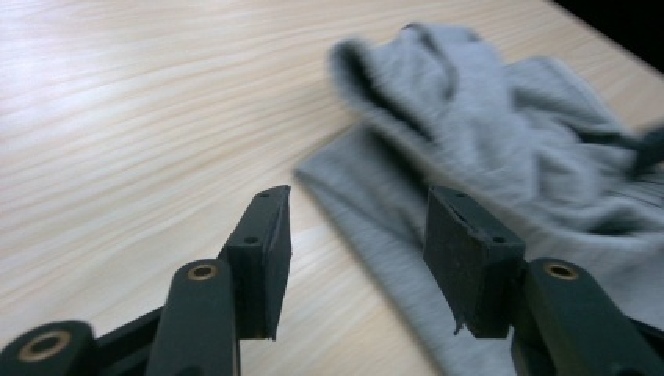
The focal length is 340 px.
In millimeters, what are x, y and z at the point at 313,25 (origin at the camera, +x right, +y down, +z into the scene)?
(-15, -130, 272)

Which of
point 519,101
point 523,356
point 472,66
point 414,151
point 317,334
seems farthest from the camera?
point 519,101

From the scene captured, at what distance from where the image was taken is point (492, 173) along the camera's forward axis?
0.174m

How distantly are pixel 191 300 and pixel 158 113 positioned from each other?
0.153 m

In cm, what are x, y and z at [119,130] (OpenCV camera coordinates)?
(-10.7, -2.9, 16.9)

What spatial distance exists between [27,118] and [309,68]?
0.159 metres

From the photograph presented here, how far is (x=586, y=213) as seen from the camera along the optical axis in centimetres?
17.3

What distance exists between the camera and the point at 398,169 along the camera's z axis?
187mm

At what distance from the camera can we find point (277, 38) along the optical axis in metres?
0.250

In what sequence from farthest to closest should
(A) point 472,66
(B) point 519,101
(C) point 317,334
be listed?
(B) point 519,101
(A) point 472,66
(C) point 317,334

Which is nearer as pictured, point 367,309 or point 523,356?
point 523,356

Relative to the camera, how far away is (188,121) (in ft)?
0.605

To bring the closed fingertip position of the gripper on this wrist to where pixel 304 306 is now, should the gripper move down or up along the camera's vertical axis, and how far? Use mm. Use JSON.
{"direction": "down", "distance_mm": 43}

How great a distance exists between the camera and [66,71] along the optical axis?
18.2cm

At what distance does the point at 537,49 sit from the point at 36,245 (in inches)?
17.59

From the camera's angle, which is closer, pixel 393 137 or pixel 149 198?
pixel 149 198

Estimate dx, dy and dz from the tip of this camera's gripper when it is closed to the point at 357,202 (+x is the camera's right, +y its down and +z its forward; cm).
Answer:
(0.4, 0.0, 6.1)

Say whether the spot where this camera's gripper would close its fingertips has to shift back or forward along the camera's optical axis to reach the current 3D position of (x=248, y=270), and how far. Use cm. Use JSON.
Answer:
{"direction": "back", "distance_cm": 4.2}

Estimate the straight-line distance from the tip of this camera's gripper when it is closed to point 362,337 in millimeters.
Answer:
65

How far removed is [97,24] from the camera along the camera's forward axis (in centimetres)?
20.8

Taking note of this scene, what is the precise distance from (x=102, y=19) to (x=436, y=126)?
0.214 meters

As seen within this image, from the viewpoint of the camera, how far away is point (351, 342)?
143mm

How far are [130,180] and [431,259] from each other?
0.450 ft

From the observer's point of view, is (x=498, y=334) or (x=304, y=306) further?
(x=304, y=306)

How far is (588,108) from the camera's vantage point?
22.6cm

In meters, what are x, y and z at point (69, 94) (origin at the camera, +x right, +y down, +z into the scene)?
(-0.135, -0.048, 0.174)

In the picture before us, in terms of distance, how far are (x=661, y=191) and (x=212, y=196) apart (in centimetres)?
23.8
